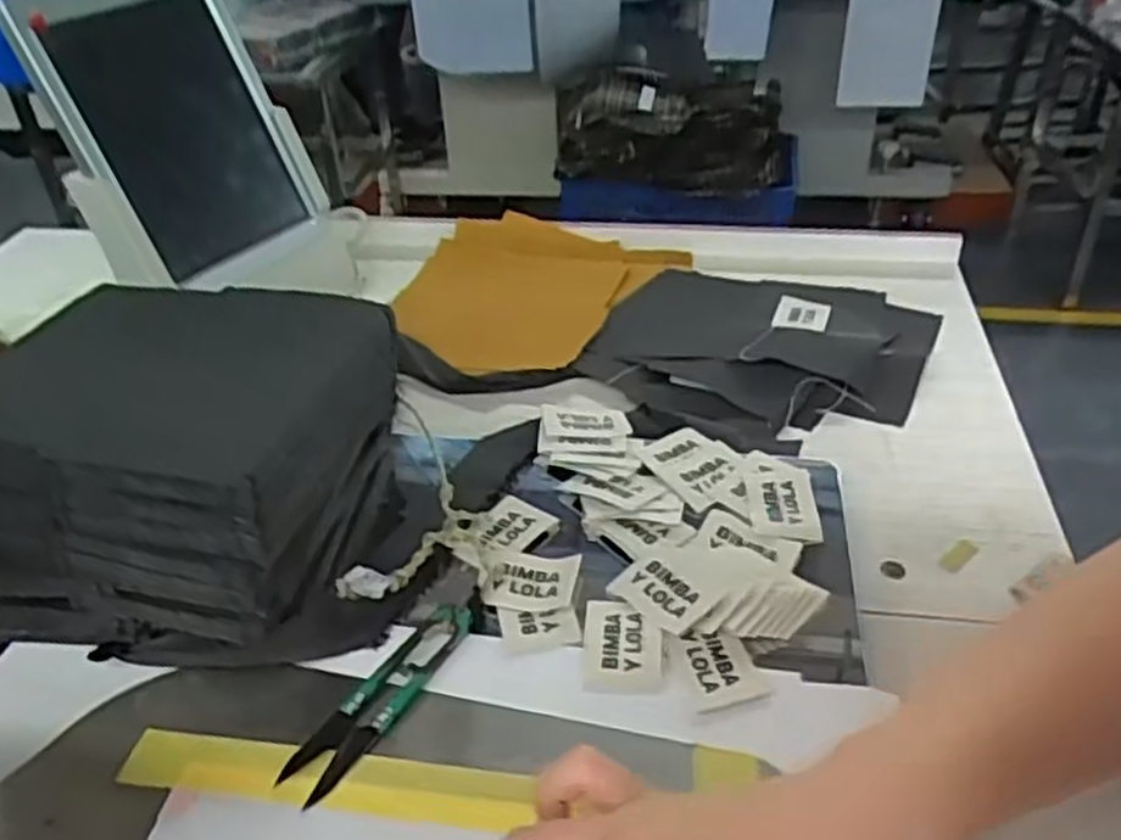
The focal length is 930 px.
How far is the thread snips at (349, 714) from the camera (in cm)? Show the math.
Opposite edges: (450, 606), (278, 785)
Real size ~ 10.2 cm
Size in the image = sqrt((450 - 278)**2 + (785 - 606)**2) = 248 px
Depth = focal length * real size / size in the image = 930 * 10.2 / 248 = 38.2 cm
